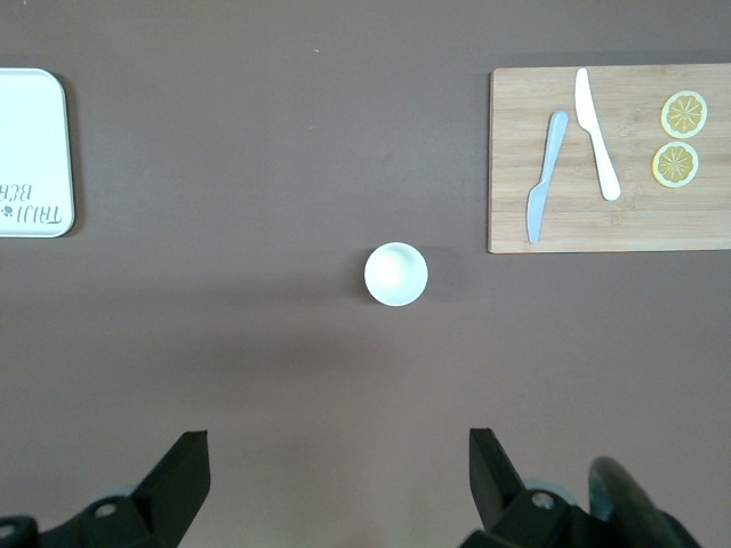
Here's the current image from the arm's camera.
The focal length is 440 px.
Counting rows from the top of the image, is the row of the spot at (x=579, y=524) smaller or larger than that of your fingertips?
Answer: The row number is larger for the spot at (x=579, y=524).
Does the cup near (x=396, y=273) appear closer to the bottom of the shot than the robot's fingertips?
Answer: No.
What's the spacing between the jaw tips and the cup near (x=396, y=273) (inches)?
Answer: Around 17.4 inches to the cup near (x=396, y=273).
